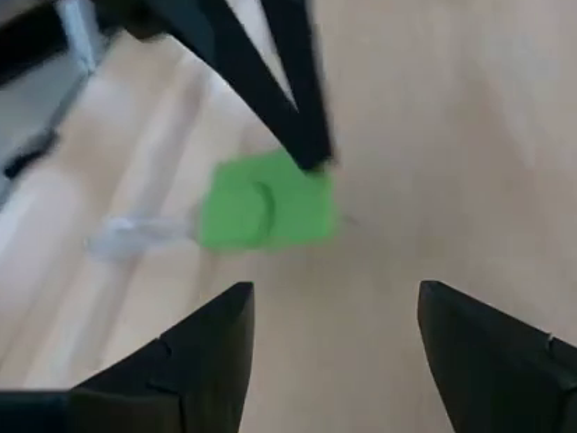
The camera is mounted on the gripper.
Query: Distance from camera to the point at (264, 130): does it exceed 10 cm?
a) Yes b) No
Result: a
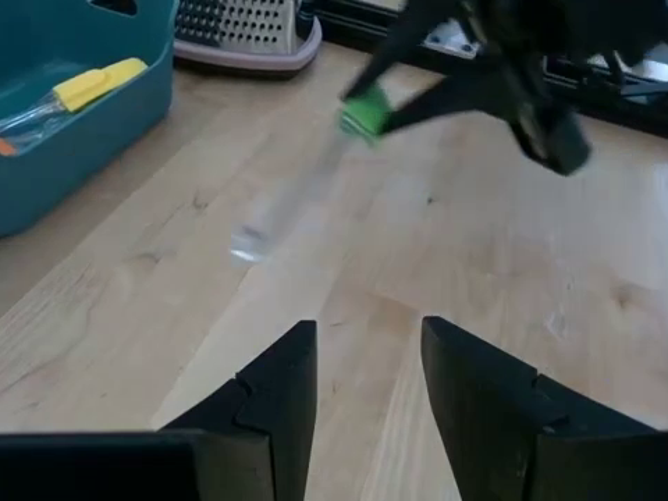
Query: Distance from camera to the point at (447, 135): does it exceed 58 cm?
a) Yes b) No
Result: b
